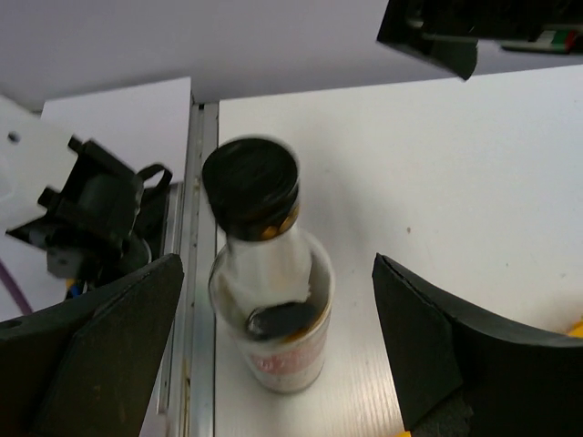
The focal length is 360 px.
Give me the depth of the sauce bottle at x=266, y=291.
155 mm

Estimate the true distance between the metal rail at x=201, y=137 and the sauce bottle at x=266, y=291.
386 mm

which is nearer, the metal rail at x=201, y=137 or the white table at x=437, y=182
The white table

Which is the far one, the point at x=469, y=127 or the point at x=480, y=270?
The point at x=469, y=127

